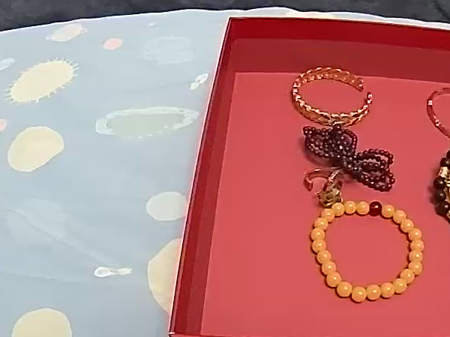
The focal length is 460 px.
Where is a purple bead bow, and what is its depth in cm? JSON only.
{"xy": [334, 144], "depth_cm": 28.1}
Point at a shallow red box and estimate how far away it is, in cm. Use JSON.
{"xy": [254, 307], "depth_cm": 22.4}
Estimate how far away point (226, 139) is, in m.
0.294
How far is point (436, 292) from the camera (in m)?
0.225
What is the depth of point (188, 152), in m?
0.293
